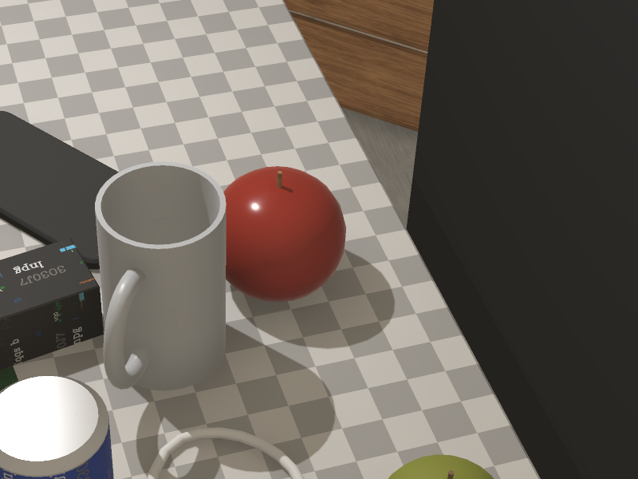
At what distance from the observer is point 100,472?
596 millimetres

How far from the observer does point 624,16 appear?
941mm

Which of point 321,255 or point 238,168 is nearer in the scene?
point 321,255

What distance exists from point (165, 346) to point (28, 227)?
151 millimetres

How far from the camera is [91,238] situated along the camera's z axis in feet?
2.791

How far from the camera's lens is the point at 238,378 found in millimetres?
788

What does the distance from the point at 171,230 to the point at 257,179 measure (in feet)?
0.187

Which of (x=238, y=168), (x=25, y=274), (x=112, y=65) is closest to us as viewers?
(x=25, y=274)

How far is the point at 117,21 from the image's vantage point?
1.026 meters

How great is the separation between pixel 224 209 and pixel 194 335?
0.073 metres

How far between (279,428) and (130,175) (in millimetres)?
155

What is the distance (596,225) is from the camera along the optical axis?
1036mm

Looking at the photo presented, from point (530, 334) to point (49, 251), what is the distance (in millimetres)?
515

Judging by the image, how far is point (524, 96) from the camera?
111.5 cm

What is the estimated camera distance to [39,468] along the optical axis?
0.574 meters

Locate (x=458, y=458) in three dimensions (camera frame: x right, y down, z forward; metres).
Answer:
(0.066, 0.104, 0.685)

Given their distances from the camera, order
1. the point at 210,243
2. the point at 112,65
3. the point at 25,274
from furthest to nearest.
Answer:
the point at 112,65
the point at 25,274
the point at 210,243

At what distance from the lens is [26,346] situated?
2.561ft

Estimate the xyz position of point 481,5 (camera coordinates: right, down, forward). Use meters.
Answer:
(0.131, -0.188, 1.164)

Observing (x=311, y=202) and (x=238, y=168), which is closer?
(x=311, y=202)

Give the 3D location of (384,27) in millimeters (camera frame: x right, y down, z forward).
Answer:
(90, -290, 1974)

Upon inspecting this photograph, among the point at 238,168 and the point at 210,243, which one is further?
the point at 238,168

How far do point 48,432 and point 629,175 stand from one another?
20.43 inches
